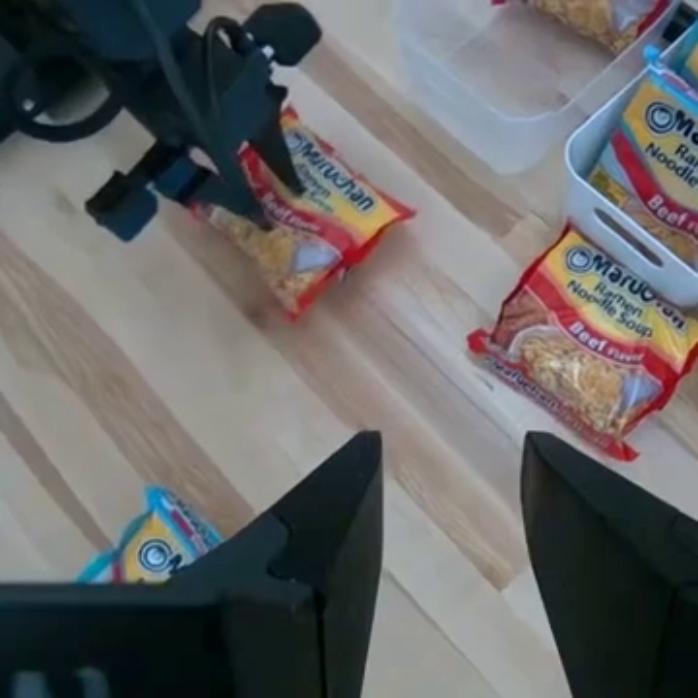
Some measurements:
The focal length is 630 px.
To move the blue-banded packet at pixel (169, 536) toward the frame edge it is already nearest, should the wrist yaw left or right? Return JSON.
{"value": "right"}

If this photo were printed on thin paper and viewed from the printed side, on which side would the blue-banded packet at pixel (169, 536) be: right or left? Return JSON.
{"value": "left"}

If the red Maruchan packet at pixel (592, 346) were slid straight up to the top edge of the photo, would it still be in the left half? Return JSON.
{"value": "no"}

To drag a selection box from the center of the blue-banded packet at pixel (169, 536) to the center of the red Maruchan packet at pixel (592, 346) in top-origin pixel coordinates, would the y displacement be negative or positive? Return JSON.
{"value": "negative"}

